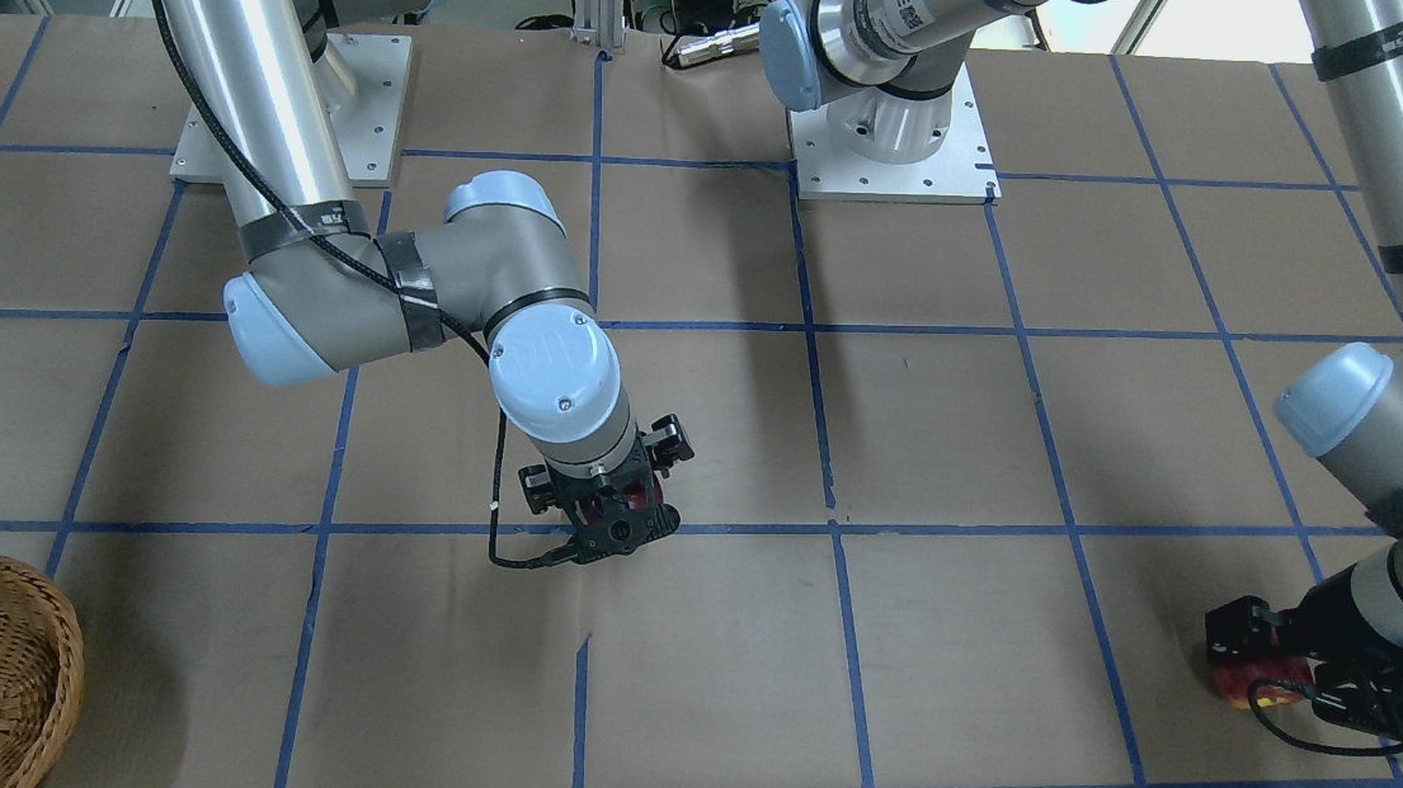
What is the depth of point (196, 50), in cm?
54.0
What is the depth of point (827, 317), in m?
0.986
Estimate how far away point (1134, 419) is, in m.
0.943
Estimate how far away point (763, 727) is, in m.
0.770
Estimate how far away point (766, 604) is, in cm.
82.7
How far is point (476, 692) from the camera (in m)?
0.771
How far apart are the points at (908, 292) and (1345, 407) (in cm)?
47.9
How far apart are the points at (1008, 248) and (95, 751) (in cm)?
104.8
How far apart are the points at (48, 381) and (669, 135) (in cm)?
74.2
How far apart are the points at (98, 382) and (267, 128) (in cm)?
52.0
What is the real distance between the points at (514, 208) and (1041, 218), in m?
0.759
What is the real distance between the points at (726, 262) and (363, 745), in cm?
62.3
